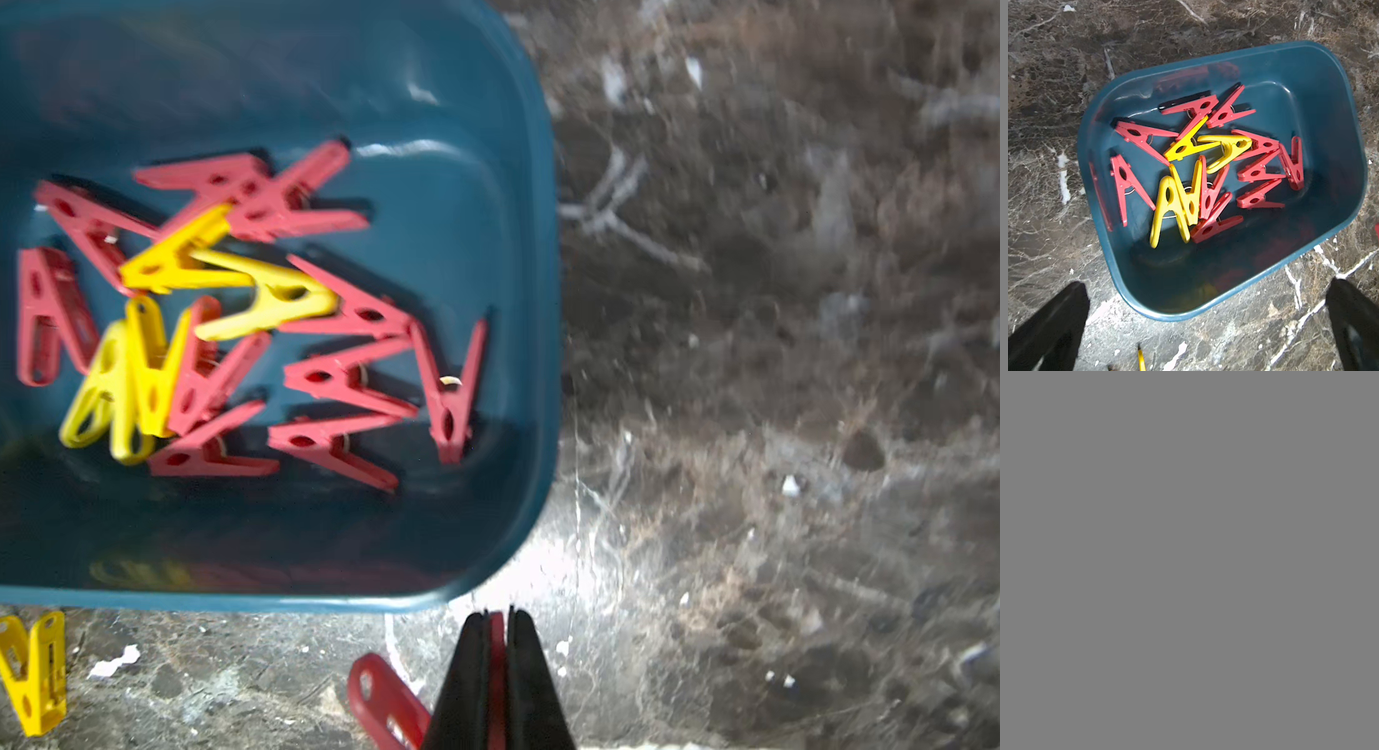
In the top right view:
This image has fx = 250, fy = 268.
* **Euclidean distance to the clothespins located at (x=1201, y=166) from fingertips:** 14.5cm.
